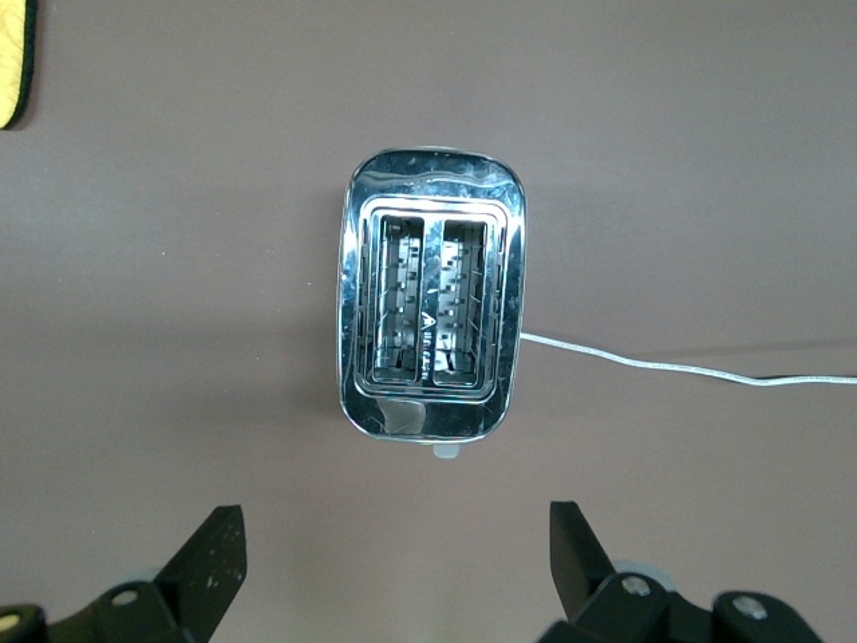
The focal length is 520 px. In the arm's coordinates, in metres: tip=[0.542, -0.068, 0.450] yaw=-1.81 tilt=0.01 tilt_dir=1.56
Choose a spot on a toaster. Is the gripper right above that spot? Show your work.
Toaster: pixel (431, 314)
Where the gripper would land: (418, 353)
Offset right in the image ≈ 0.012 m
Offset up in the image ≈ 0.036 m
Image right, in the arm's axes = (cos(yaw), sin(yaw)) = (cos(-1.81), sin(-1.81)) = (-0.237, -0.972)
Image up, in the arm's axes = (-sin(yaw), cos(yaw)) = (0.972, -0.237)
Move = offset right × image right + offset up × image up = 0.012 × (-0.237, -0.972) + 0.036 × (0.972, -0.237) = (0.032, -0.020) m
Goal = tip + move = (0.542, -0.068) + (0.032, -0.020) = (0.574, -0.088) m
Length of the move = √(0.032² + (-0.020)²) = 0.038 m
Lined up (within 0.02 m)? 0.038 ≥ 0.02, so no
